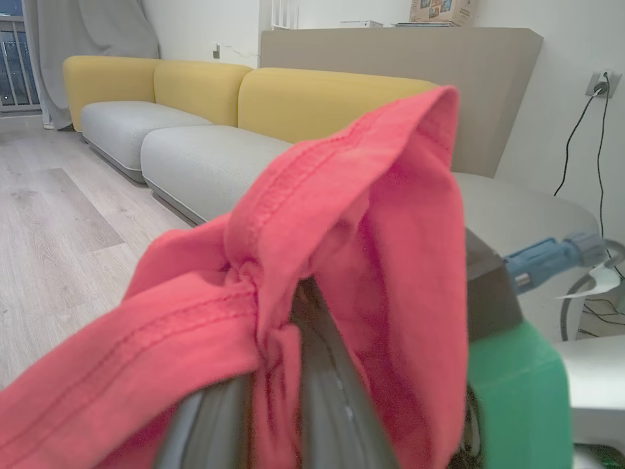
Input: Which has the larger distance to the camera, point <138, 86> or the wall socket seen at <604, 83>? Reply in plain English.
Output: Point <138, 86> is further.
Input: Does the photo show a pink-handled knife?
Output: Nope
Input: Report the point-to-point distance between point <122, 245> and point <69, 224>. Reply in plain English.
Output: 0.34 m
